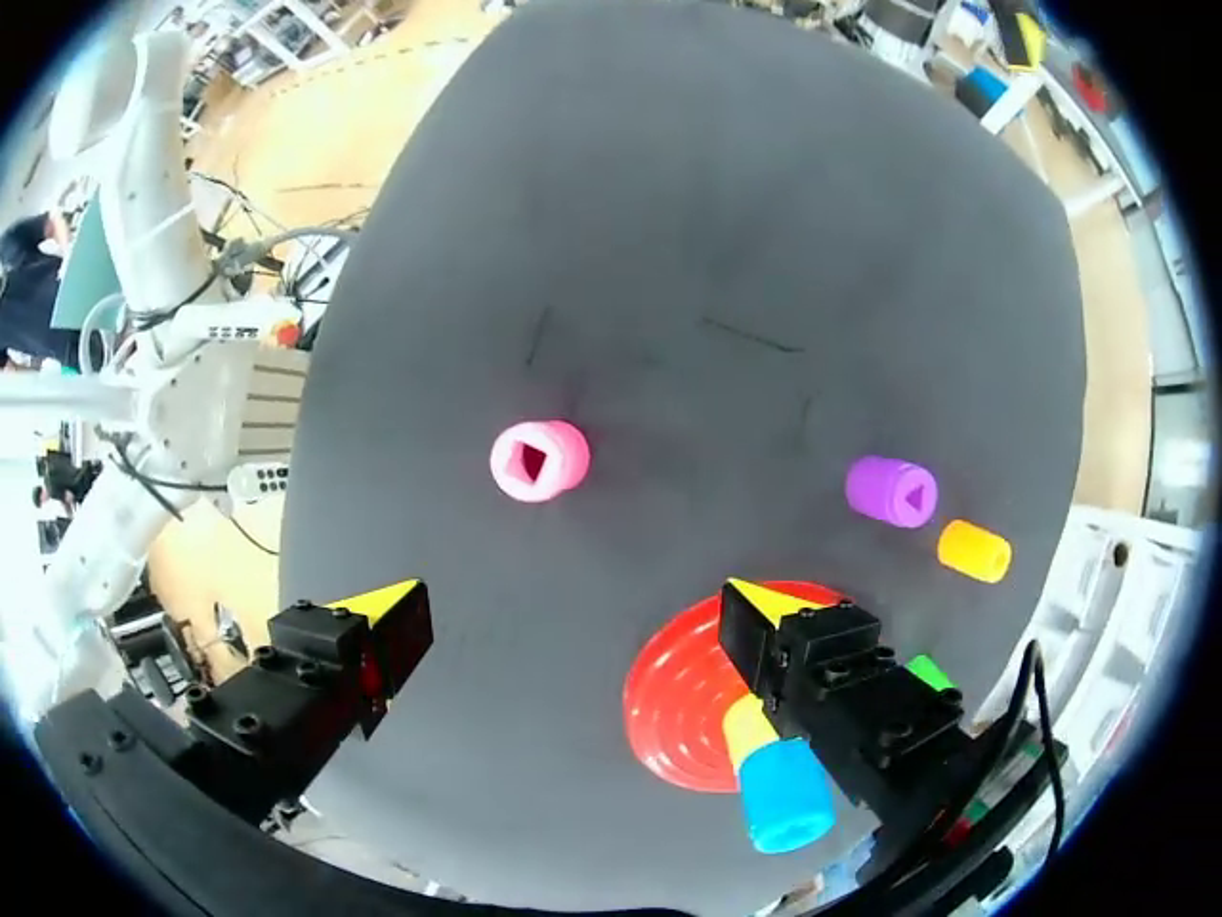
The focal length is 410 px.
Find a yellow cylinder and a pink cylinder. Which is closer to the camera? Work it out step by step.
Yellow cylinder: pixel (749, 730), depth: about 16.8 cm
Pink cylinder: pixel (541, 457), depth: about 19.2 cm
Compare the depths: 16.8 < 19.2
Answer: yellow cylinder
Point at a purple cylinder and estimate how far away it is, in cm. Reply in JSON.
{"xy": [892, 491], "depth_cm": 15.6}
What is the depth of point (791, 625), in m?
0.074
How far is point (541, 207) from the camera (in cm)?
22.3
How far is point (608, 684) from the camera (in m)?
0.229
